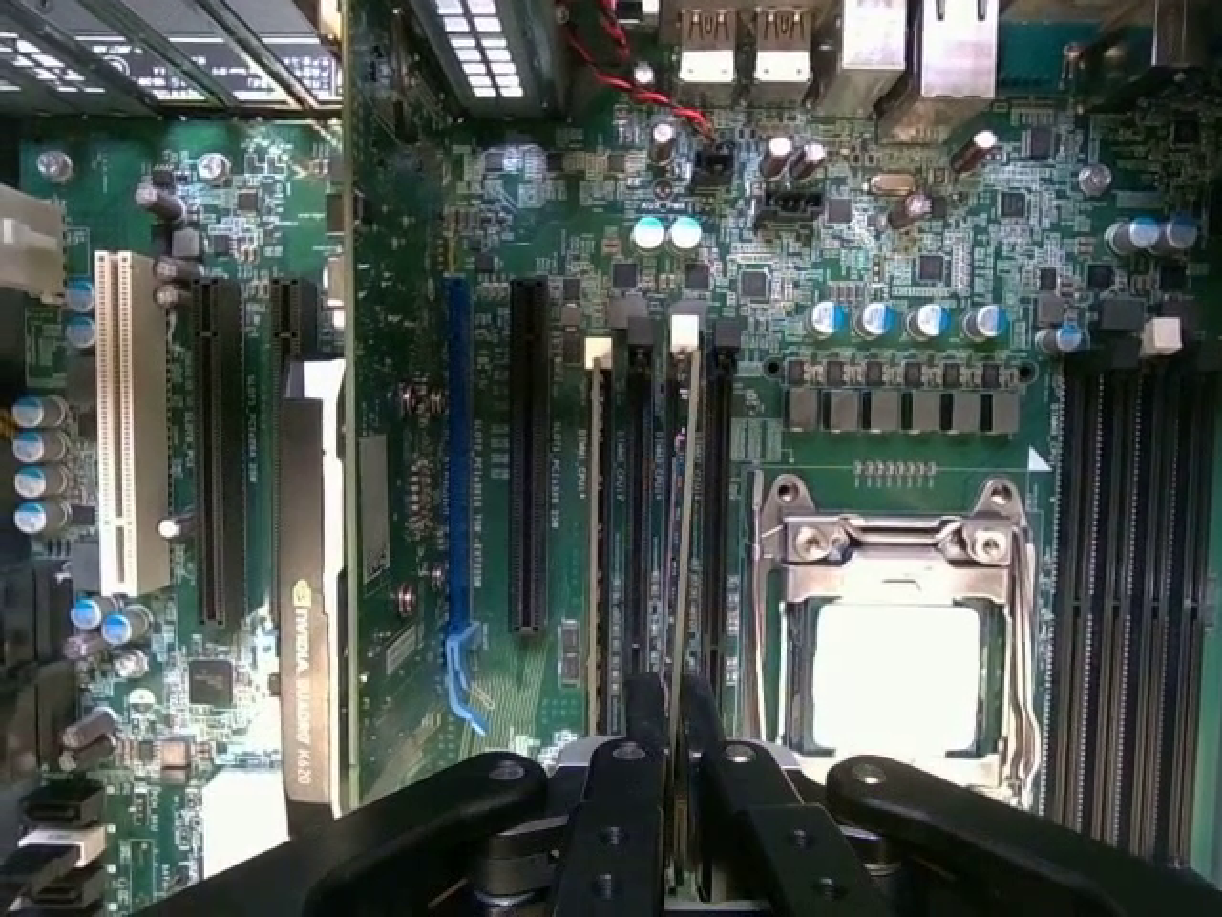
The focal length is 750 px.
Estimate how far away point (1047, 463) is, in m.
0.196
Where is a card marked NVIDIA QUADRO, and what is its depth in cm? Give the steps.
Pixel: (310, 633)
Edges: (295, 400), (308, 803)
Apparent size = √((308 − 295)² + (803 − 400)²) = 403 px
Real size ≈ 7.1 cm
Depth = focal length × real size ÷ apparent size = 750 × 7.1 ÷ 403 = 13.2 cm
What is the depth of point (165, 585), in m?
0.201
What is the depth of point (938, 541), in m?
0.194
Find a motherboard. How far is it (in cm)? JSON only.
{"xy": [917, 251], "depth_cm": 19.4}
